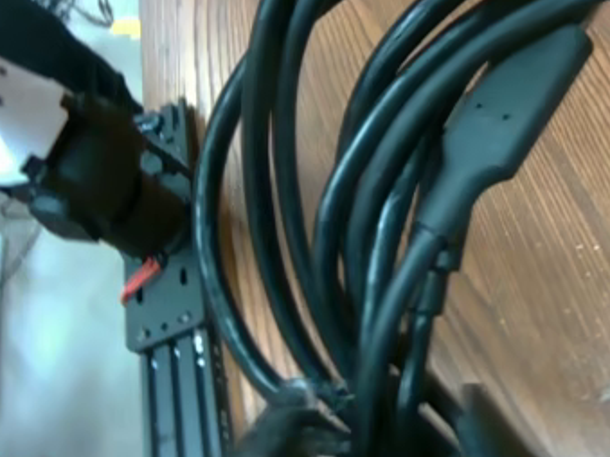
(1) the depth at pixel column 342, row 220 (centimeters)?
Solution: 10.4cm
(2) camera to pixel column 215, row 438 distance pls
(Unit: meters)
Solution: 0.421m
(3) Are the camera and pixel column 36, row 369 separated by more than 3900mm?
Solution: no
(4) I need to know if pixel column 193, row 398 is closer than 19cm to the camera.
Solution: no
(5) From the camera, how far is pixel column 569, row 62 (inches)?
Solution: 3.0in
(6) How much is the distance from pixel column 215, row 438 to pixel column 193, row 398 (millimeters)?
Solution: 34mm
